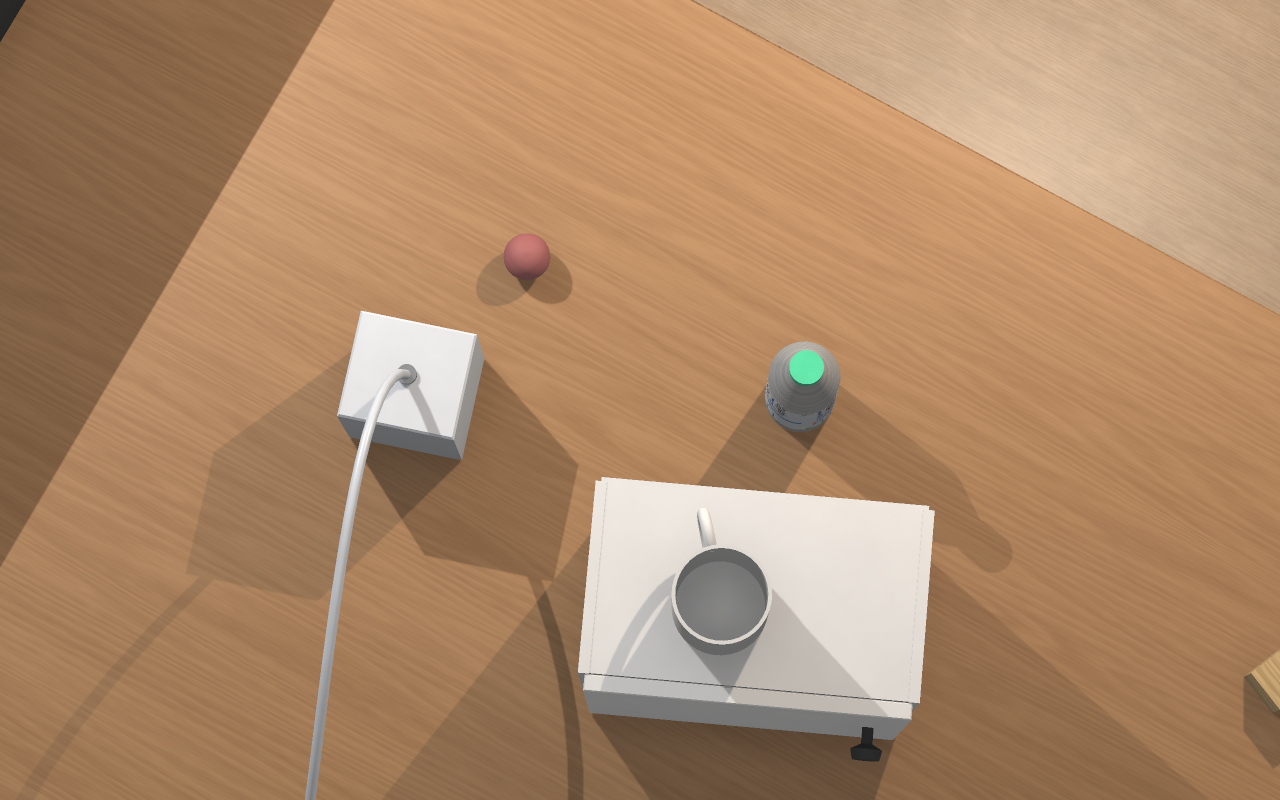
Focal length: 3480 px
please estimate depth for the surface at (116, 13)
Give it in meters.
About 3.24 meters from the camera.
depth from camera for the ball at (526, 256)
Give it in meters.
3.15 meters, roughly.
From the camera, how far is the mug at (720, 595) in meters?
The mug at (720, 595) sits about 2.89 meters away.
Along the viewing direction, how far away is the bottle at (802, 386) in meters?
Its depth is about 3.03 meters.
